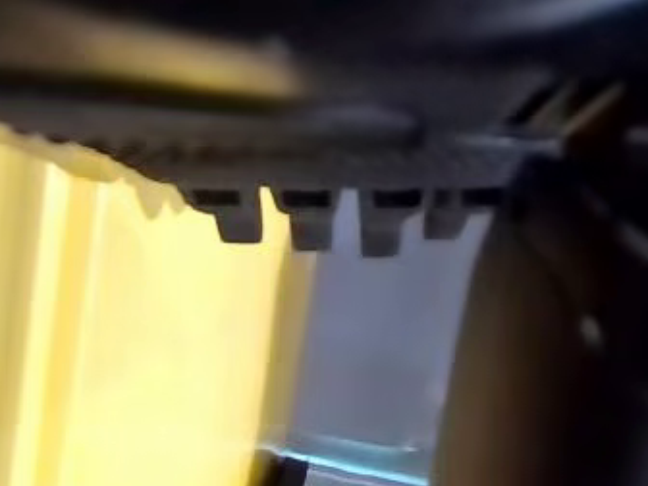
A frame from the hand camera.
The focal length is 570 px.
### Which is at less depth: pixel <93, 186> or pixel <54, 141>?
Pixel <54, 141>.

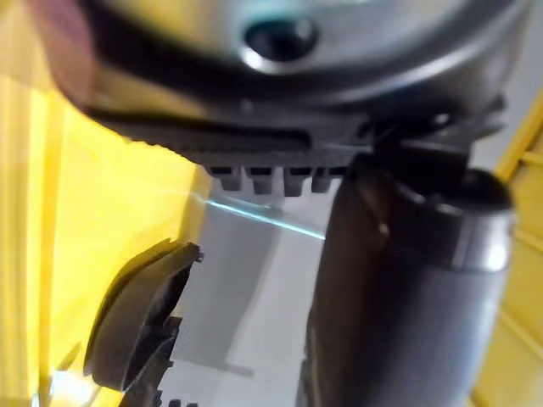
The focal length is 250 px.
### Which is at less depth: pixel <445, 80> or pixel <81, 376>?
Pixel <445, 80>.

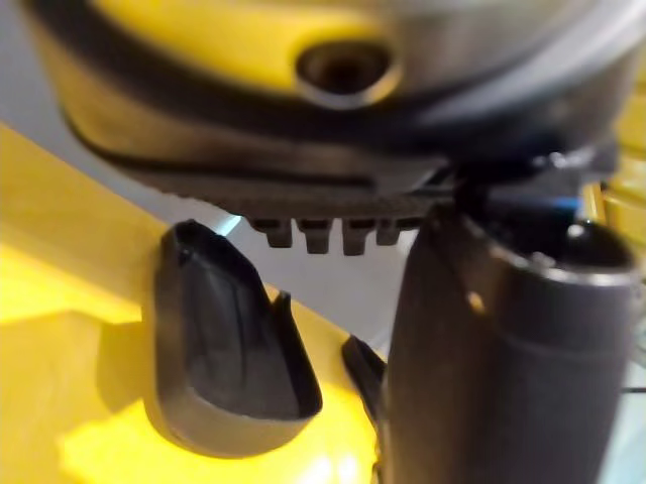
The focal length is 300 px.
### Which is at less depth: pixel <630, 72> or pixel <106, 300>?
Pixel <630, 72>.

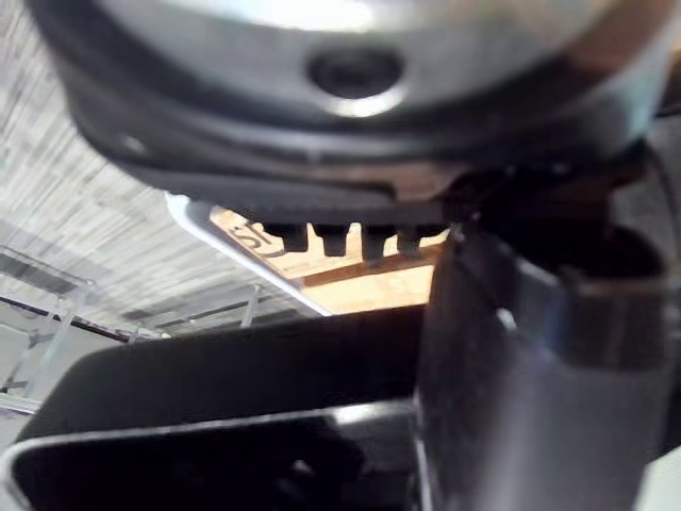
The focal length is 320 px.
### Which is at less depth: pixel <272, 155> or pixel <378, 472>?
Pixel <272, 155>.

